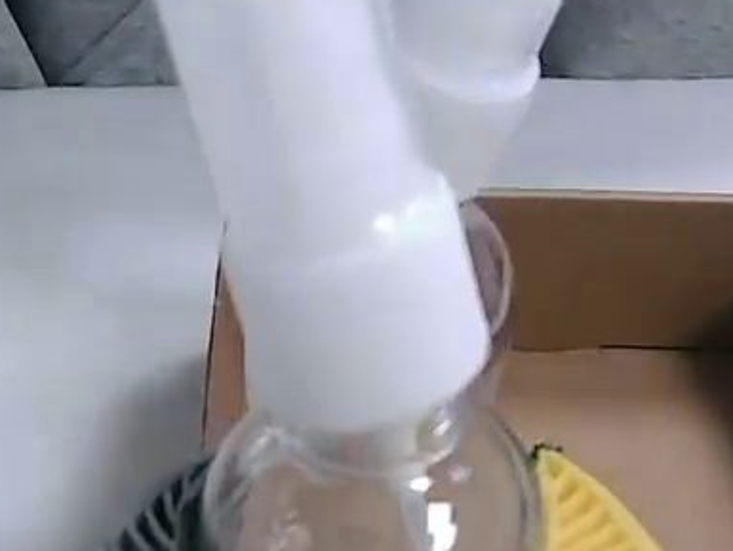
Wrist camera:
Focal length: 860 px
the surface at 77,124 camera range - 361 mm.
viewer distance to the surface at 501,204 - 232 mm.
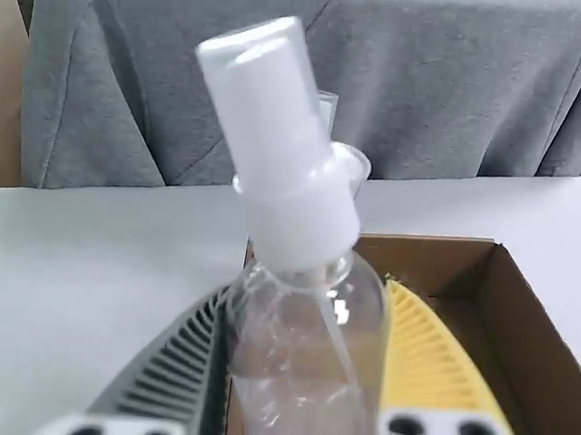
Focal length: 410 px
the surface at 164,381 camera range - 88 mm.
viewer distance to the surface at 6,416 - 211 mm.
